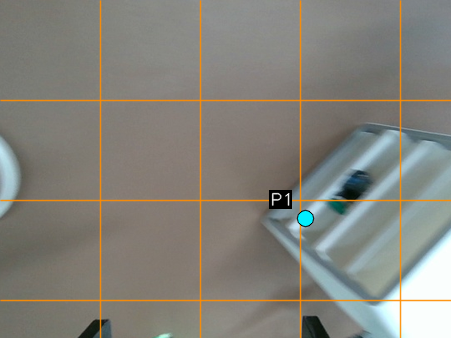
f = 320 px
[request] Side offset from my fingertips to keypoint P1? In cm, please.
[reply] 13.9 right
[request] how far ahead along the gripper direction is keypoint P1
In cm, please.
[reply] 38.5
